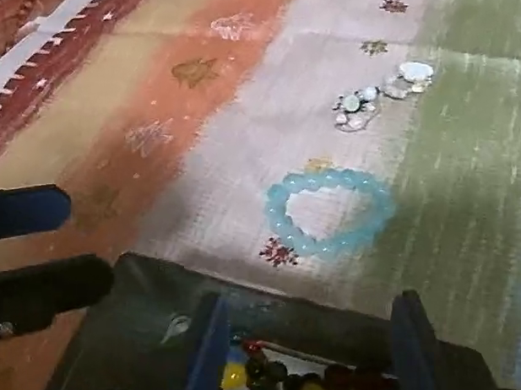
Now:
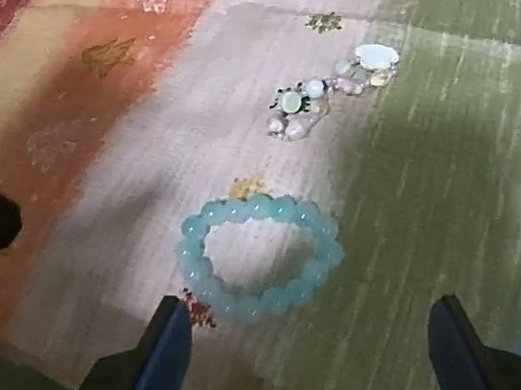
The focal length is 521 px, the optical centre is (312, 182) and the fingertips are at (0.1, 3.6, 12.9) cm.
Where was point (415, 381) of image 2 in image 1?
[455, 298]
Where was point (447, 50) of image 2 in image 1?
[470, 66]
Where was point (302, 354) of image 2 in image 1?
[366, 283]
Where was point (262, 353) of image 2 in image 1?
[335, 282]
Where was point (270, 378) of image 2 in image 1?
[342, 301]
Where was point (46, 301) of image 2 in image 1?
[152, 250]
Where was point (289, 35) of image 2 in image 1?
[345, 56]
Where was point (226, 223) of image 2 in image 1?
[303, 190]
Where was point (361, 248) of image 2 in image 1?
[409, 205]
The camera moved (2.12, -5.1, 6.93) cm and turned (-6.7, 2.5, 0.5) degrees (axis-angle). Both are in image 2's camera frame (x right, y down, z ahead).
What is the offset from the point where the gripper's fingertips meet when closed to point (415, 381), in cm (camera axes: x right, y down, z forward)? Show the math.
Same point in image 1: (455, 298)
Lens distortion: noticeable, but triangulation still works here
With the camera's turn undone = (455, 298) rotated by (6.7, -2.5, -0.5) degrees = (429, 233)
Disparity in y = 233 − 381 = -148 px
Pixels from centre = 233 − 182 = 51 px
Depth = (focal length × move down − pixels from centre × move ahead) / disparity = (521 × (-5.1) − 51 × 6.93) / (-148) = (-2657.1 − 353.43) / (-148) = -3010.53 / (-148) = 20.3 cm
Right of the camera ≈ 4.3 cm
Down from the camera ≈ 8.3 cm
Offset = (right, down, depth) − fingertips = (4.3, 8.3, 20.3) − (0.1, 3.6, 12.9) = (4.2, 4.7, 7.4) cm
Is that point where the fingertips would close? no
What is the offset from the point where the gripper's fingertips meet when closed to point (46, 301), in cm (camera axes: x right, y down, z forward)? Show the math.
Same point in image 1: (152, 250)
Lens distortion: too large to triangulate
Depth ≈ 23.0 cm
Right of the camera ≈ -13.3 cm
Down from the camera ≈ 5.9 cm
Offset = (right, down, depth) − fingertips = (-13.3, 5.9, 23.0) − (0.1, 3.6, 12.9) = (-13.4, 2.3, 10.1) cm
Is that point where the fingertips would close? no
